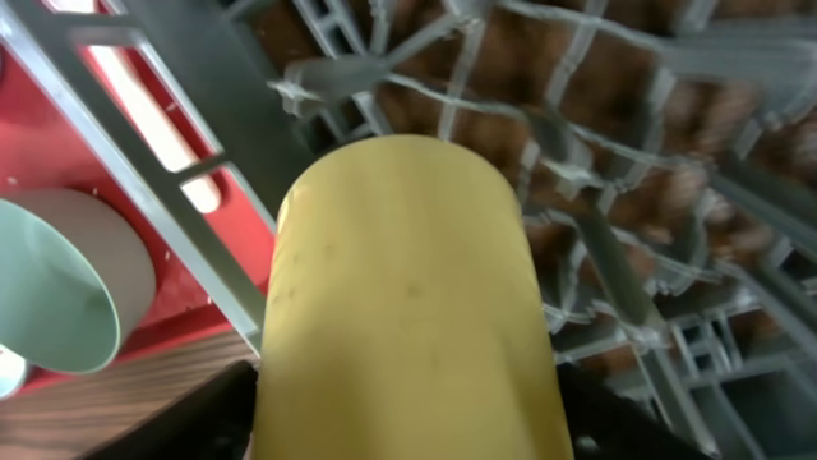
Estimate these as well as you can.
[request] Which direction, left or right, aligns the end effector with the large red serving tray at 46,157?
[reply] left
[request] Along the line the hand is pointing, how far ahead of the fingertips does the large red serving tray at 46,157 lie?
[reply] 171 millimeters
